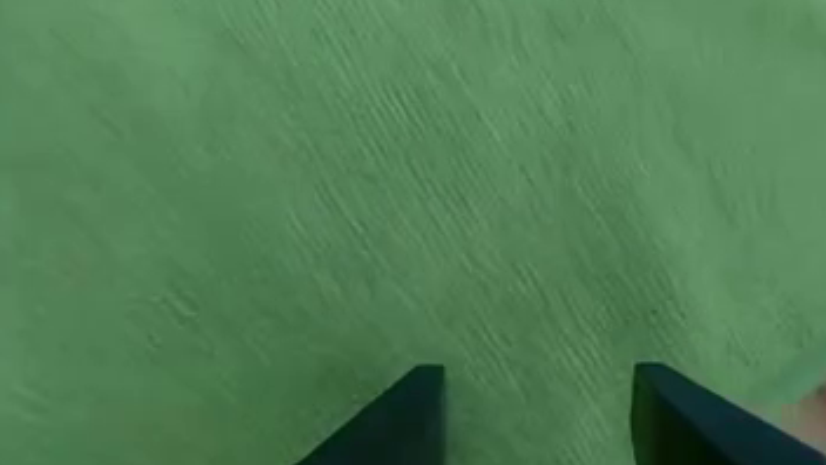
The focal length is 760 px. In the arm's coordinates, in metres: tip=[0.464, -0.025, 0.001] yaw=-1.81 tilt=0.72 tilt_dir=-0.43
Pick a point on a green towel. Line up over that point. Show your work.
Green towel: at (219, 125)
Spot straight below the gripper: (527, 402)
Offset right in the image ≈ -0.049 m
Offset up in the image ≈ 0.042 m
Image right, in the arm's axes = (cos(yaw), sin(yaw)) = (cos(-1.81), sin(-1.81)) = (-0.237, -0.972)
Image up, in the arm's axes = (-sin(yaw), cos(yaw)) = (0.972, -0.237)
Move = offset right * image right + offset up * image up = -0.049 * (-0.237, -0.972) + 0.042 * (0.972, -0.237) = (0.052, 0.038) m
New position = tip + move = (0.464, -0.025) + (0.052, 0.038) = (0.516, 0.013) m
Distance to move = sqrt(0.052^2 + 0.038^2) = 0.064 m
Lined up already (within 0.02 m)? 0.064 >= 0.02, so no
